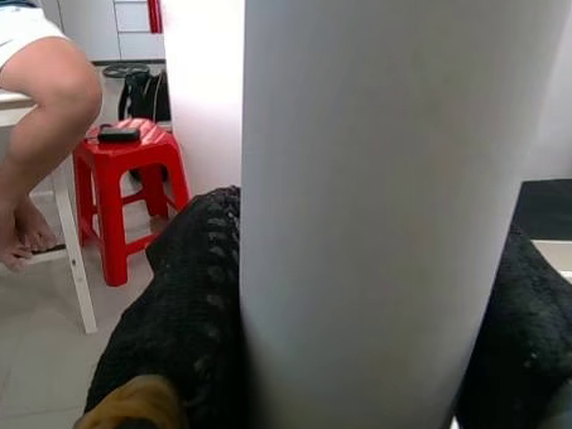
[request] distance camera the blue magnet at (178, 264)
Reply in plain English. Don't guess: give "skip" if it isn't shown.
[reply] skip
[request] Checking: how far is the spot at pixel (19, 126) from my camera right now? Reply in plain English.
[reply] The depth of the spot at pixel (19, 126) is 97 cm.
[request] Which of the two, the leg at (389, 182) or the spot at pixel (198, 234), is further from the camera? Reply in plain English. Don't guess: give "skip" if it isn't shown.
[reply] Of the two, the leg at (389, 182) and the spot at pixel (198, 234), the farther is the spot at pixel (198, 234).
